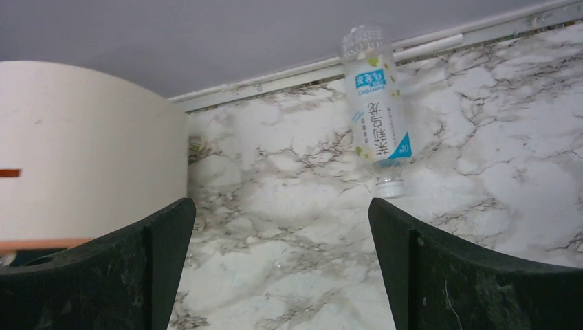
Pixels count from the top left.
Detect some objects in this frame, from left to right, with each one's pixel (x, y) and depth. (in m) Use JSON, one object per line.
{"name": "white curved container", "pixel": [96, 154], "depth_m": 0.283}
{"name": "clear plastic bottle", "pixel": [382, 140], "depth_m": 0.322}

